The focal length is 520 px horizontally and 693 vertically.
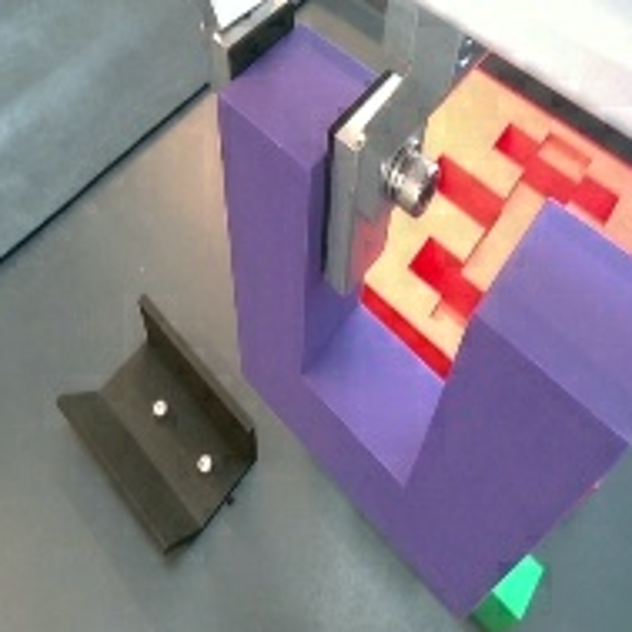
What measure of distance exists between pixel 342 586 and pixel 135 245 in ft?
0.939

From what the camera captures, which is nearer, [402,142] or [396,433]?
[402,142]

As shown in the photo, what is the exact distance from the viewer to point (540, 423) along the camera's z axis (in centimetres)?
10.2

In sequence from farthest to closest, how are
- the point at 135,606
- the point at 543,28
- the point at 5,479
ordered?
the point at 5,479
the point at 135,606
the point at 543,28

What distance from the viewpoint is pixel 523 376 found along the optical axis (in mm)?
99

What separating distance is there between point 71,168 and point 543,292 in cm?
48.2

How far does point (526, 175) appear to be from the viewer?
0.507 meters

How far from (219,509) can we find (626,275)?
32.0 centimetres

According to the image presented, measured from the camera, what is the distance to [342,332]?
0.176m

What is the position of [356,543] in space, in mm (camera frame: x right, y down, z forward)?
(28, 122, 374)

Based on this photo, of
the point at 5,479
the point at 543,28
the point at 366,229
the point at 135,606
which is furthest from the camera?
the point at 5,479

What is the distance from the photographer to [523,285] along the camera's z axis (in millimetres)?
103

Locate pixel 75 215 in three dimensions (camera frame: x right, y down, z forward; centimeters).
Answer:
(-23.0, -7.2, 48.1)

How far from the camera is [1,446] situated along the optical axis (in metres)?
0.382

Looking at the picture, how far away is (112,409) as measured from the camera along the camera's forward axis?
39.4 cm

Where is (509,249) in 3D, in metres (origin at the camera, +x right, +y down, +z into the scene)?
(0.157, -0.041, 0.438)

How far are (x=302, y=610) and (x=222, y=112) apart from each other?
29.4cm

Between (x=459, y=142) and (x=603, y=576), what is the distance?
0.281 meters

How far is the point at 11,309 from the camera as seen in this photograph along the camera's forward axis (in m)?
0.433

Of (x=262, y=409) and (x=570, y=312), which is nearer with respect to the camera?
(x=570, y=312)

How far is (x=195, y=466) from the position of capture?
38.2 centimetres

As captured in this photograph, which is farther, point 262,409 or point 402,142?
point 262,409

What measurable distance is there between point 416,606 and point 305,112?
0.309 m
